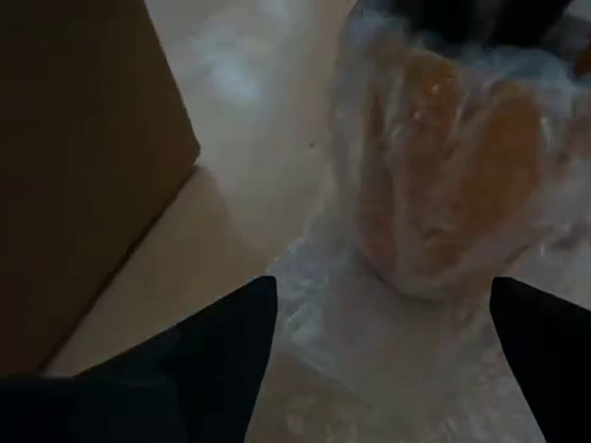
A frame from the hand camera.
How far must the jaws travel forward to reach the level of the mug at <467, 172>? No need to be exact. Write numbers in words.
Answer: One centimetre.
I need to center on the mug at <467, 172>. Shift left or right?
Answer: Right.
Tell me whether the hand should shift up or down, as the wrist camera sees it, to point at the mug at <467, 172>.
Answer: Up.
